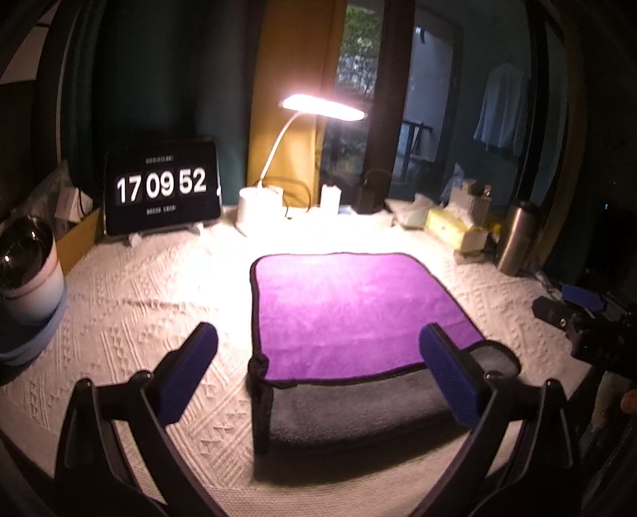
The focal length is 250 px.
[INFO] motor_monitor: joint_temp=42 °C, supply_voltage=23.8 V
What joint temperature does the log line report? 42 °C
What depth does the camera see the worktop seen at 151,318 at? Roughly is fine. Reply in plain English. 24 centimetres.
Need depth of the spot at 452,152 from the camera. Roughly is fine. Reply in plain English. Close to 193 centimetres.
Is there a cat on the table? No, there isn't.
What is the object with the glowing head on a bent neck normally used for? It is a lamp, used to light up the area around it.
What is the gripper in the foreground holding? Nothing, its jaws are open.
